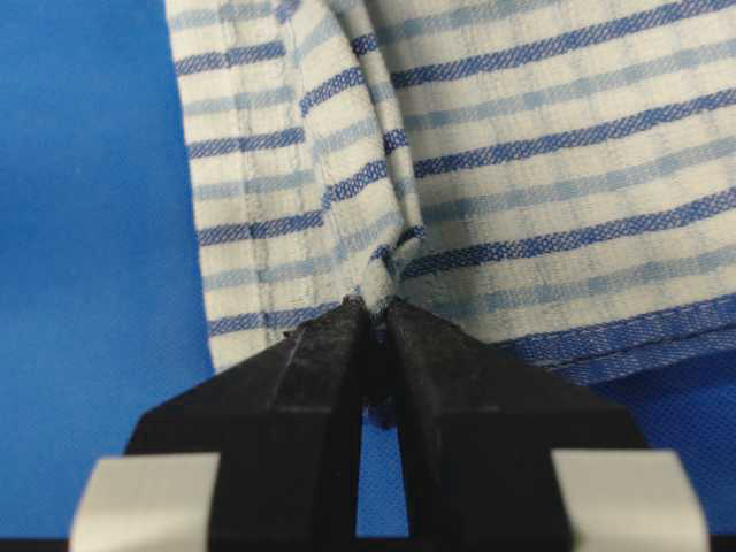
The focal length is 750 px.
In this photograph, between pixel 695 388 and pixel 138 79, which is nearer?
pixel 695 388

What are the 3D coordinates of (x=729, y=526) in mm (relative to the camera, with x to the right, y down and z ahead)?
(88, 57, 179)

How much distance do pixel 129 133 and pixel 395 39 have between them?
0.09 meters

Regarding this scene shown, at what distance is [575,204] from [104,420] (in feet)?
0.47

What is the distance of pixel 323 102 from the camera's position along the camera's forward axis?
195 mm

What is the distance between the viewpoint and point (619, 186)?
0.646 ft

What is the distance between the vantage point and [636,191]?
19.6 centimetres

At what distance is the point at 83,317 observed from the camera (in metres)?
0.22

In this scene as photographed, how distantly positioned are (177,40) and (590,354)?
148 millimetres

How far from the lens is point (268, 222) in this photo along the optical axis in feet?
0.69

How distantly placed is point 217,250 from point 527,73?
0.10m

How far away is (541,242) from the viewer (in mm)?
196

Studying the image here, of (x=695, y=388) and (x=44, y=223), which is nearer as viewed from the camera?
(x=695, y=388)

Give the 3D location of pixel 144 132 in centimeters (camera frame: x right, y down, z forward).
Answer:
(-6.8, -4.8, 23.3)

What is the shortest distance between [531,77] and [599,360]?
0.256ft

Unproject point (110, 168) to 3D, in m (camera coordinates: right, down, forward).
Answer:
(-0.078, -0.037, 0.232)

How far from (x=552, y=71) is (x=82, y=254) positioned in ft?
0.48

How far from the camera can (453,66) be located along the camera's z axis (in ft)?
0.68

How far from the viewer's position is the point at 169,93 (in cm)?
23.4

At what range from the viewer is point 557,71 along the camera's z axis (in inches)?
7.96
